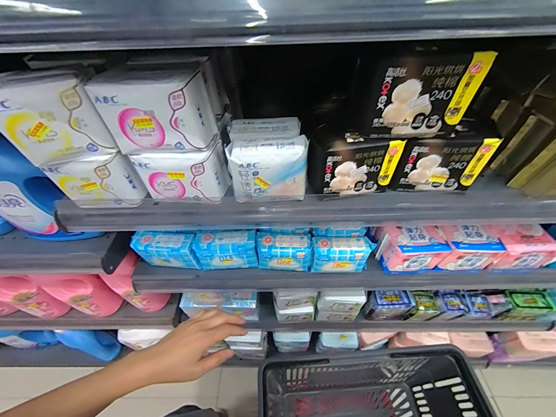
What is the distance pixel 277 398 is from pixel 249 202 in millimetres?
617

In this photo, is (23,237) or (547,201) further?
(23,237)

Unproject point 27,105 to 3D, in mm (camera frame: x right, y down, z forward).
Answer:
(-256, -105, 242)

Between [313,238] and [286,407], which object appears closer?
[313,238]

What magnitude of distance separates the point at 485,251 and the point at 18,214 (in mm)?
868

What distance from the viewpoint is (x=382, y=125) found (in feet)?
0.912

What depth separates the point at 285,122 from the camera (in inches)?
13.58

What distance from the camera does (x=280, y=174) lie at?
31.0 centimetres

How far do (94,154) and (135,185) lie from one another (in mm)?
64

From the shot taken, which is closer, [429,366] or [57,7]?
[57,7]

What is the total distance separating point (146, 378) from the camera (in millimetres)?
303

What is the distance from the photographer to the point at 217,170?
0.329 metres

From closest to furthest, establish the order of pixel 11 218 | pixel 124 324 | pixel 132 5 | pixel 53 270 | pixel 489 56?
pixel 132 5 → pixel 489 56 → pixel 11 218 → pixel 53 270 → pixel 124 324

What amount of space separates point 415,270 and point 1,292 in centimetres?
102.7

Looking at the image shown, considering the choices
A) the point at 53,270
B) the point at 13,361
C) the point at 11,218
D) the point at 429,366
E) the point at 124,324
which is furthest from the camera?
the point at 13,361

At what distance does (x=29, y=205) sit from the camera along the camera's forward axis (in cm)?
41.2

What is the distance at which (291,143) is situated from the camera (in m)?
0.300

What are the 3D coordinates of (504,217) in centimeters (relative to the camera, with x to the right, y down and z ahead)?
(34.4, 1.3, 35.9)

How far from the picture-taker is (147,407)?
3.020ft

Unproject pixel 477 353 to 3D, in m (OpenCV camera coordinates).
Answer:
(0.788, 0.574, 0.934)

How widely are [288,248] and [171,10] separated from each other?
1.263 ft

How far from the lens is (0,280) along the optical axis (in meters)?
0.608

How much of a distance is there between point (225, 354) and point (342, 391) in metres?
0.522
